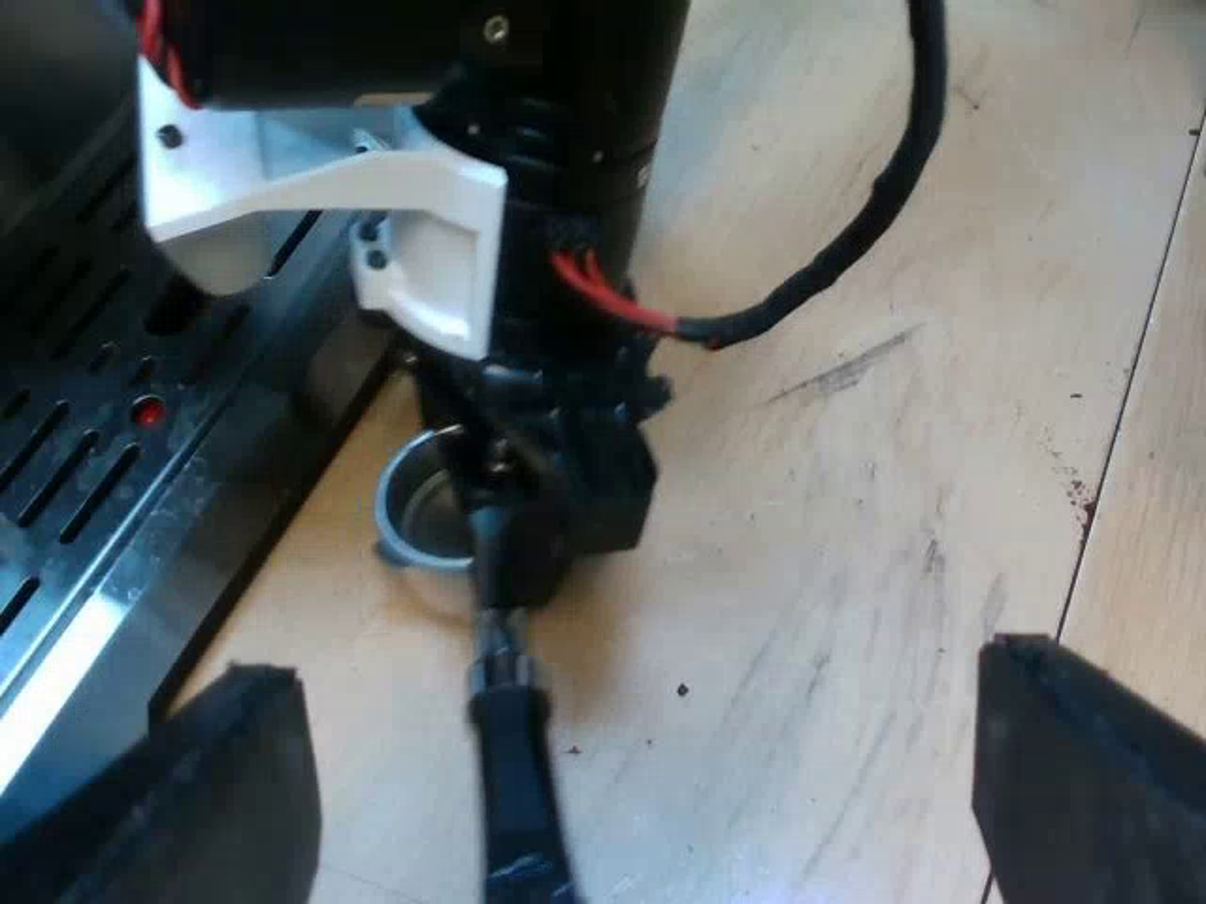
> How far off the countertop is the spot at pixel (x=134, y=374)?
0.057 m
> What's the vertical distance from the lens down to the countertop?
0.337 m
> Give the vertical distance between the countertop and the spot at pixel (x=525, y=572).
0.064 m
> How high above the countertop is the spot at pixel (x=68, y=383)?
0.058 m
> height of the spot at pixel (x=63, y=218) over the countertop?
0.059 m
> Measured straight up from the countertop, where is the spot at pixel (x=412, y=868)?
0.000 m
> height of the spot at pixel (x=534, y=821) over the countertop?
0.028 m
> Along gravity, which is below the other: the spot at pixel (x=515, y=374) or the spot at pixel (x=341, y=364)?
The spot at pixel (x=341, y=364)
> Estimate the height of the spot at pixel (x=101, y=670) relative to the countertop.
0.049 m
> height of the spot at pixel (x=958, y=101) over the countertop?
0.000 m
